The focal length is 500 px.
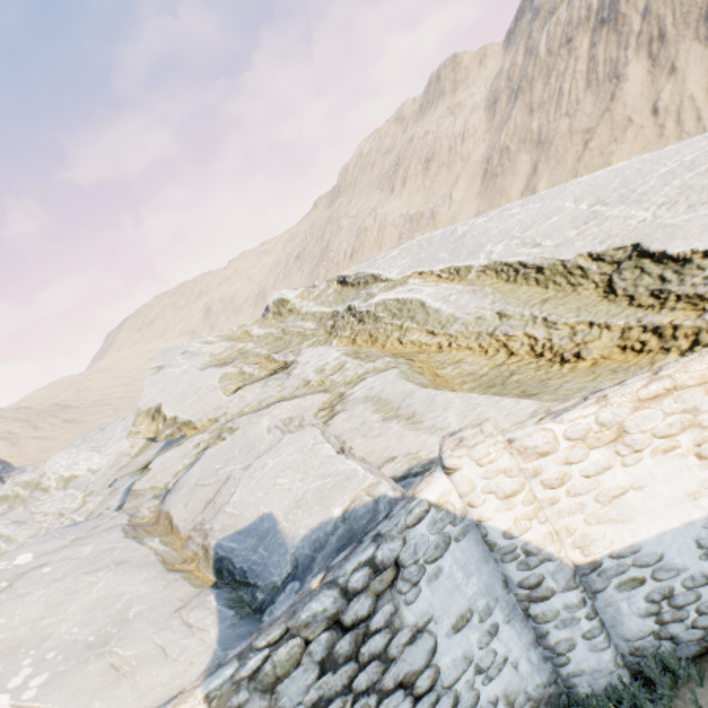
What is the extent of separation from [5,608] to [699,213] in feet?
39.5

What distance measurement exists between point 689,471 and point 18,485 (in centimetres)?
1780

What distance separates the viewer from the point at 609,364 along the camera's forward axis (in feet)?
27.8

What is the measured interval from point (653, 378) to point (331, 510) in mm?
3775

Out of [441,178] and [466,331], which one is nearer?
[466,331]

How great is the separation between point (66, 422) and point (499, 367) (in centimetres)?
6539

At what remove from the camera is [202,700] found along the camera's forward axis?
4.20 m

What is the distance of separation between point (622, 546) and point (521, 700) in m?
1.96

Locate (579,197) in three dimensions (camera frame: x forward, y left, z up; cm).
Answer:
(1079, -486, 339)

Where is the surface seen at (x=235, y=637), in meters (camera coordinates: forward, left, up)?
(5.54, 1.29, -3.07)

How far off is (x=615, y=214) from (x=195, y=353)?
40.3 feet

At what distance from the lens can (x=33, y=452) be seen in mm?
52300

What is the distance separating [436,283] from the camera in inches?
444

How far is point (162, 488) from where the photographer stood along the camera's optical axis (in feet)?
35.9

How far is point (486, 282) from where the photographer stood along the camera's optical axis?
10.7 m

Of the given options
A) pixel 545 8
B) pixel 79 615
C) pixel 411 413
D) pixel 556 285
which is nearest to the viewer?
pixel 79 615

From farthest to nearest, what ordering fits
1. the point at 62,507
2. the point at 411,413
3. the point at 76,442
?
the point at 76,442 → the point at 62,507 → the point at 411,413

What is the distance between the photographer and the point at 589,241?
9.52 meters

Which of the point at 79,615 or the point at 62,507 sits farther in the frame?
the point at 62,507

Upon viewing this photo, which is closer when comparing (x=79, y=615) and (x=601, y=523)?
(x=601, y=523)

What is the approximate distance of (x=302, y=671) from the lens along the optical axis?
4550 mm

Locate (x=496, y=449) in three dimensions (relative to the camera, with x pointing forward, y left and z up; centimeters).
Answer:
(524, -147, -97)

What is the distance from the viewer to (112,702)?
5180 millimetres
